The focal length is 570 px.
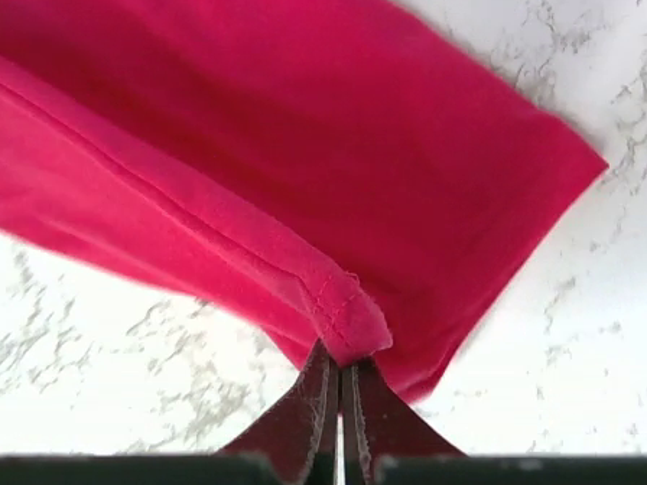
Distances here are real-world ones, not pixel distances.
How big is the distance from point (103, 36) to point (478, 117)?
15.6 cm

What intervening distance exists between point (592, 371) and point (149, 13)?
0.253 meters

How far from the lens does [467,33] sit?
0.225 meters

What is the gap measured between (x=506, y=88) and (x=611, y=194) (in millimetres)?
65

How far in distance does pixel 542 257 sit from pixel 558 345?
0.150 ft

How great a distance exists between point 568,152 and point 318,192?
0.104m

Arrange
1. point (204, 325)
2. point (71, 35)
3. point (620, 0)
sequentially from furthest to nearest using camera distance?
point (204, 325), point (71, 35), point (620, 0)

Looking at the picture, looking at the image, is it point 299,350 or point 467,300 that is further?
point 299,350

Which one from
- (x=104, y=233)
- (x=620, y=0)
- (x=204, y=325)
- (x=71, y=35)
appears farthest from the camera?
(x=204, y=325)

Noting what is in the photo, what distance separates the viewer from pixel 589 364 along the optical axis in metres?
0.261

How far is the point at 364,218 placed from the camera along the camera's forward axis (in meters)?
0.242

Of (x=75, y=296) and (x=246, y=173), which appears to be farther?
(x=75, y=296)

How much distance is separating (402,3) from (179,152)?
4.29 inches

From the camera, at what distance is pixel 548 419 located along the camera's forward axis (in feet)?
0.898

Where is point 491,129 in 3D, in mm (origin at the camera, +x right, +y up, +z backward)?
(68, 46, -228)

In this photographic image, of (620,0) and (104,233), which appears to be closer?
(620,0)

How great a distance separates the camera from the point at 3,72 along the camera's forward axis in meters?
0.240

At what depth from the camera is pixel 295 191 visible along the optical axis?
0.795 ft

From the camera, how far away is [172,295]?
288 mm

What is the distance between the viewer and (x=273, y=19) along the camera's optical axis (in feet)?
0.746

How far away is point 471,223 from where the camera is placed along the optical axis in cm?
23.9

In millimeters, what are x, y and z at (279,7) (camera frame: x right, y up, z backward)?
(-17, 91, -226)

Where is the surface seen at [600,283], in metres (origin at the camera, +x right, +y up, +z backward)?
(0.125, -0.019, -0.248)
